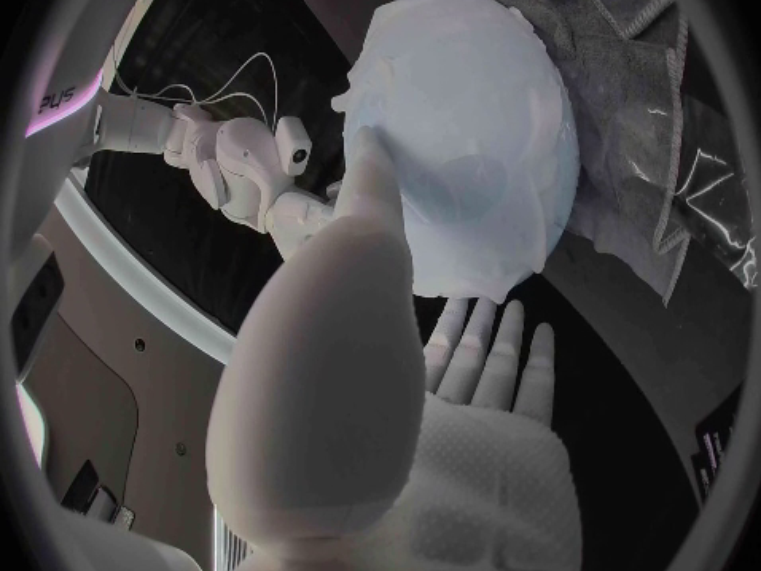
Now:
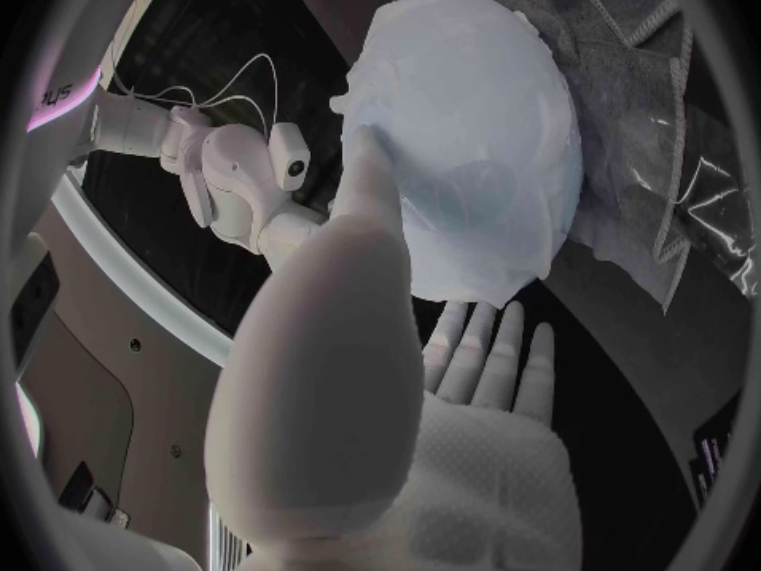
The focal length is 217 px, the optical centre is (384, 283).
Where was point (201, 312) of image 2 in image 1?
[205, 311]
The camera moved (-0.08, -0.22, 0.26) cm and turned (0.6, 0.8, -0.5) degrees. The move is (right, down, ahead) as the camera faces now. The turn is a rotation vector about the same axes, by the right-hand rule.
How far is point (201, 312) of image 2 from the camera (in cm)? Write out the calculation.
Same point in image 1: (205, 311)
Lens distortion: too large to triangulate
Depth by eye ≈ 131.9 cm
